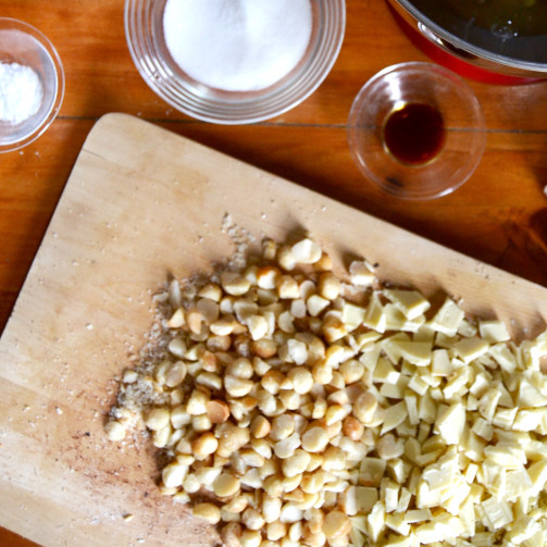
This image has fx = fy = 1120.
measured depth of the granulated white sugar at (238, 21): 63.3 cm
